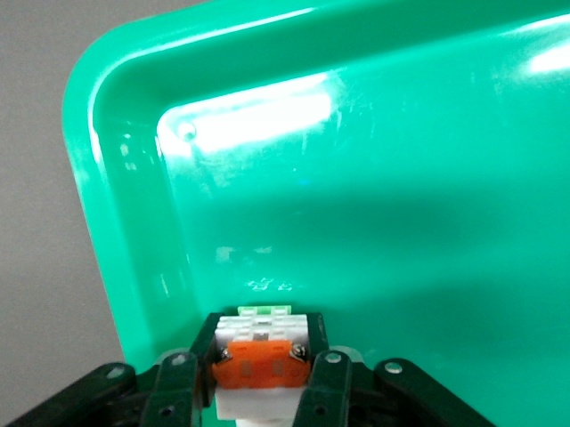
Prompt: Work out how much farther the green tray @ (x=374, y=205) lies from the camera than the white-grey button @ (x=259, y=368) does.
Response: About 3.2 centimeters

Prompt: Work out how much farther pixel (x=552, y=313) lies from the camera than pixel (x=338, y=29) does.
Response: About 2.2 centimeters

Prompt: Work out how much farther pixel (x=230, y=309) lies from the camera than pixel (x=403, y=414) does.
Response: About 6.6 centimeters

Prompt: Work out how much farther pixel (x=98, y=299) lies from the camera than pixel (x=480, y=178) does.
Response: About 2.4 centimeters

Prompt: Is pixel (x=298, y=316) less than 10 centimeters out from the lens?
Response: No

